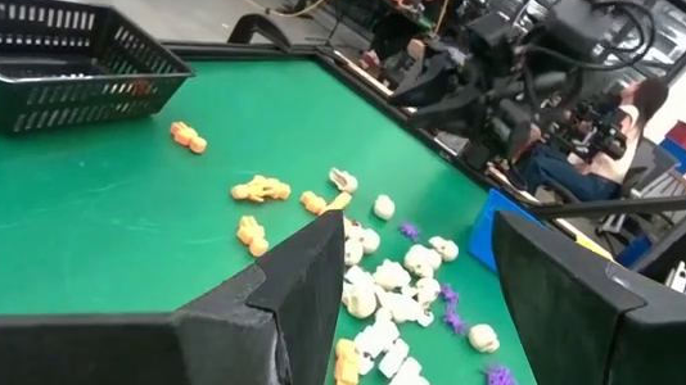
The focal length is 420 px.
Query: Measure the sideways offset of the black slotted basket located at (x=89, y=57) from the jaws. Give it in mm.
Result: 289 mm left.
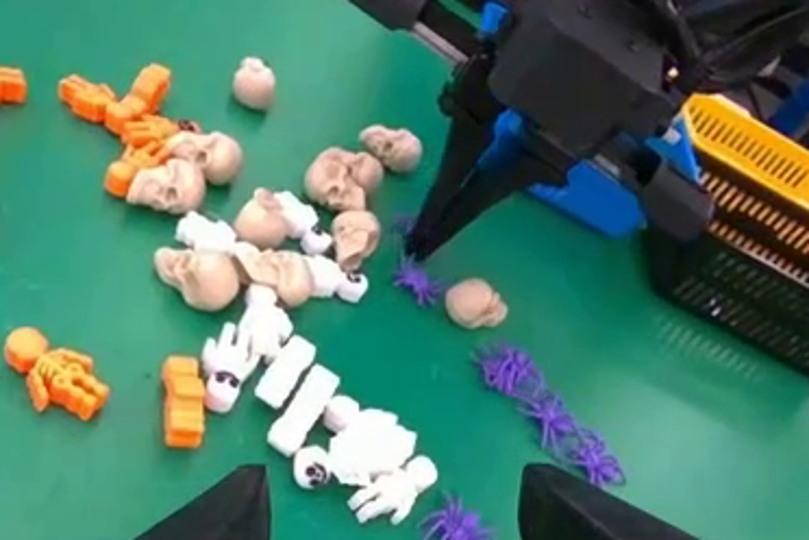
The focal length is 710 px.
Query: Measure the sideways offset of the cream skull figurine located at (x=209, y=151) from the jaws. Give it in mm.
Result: 60 mm left.
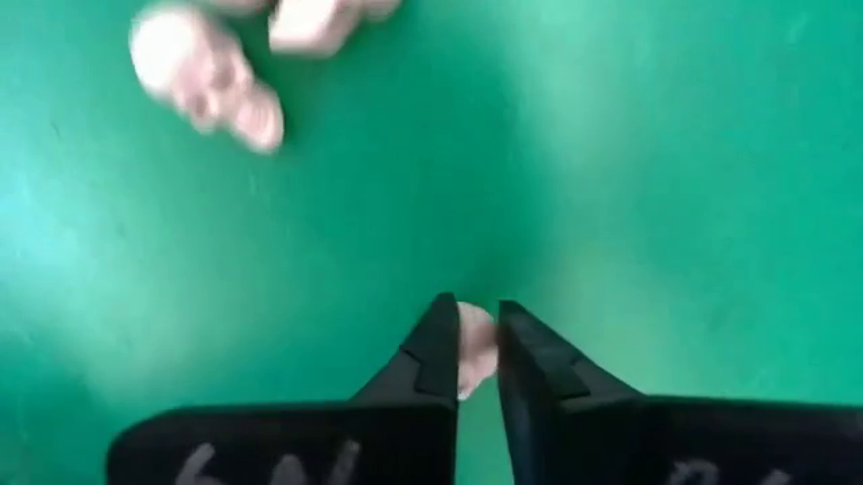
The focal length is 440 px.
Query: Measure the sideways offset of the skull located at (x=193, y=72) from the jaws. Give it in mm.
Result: 60 mm left.
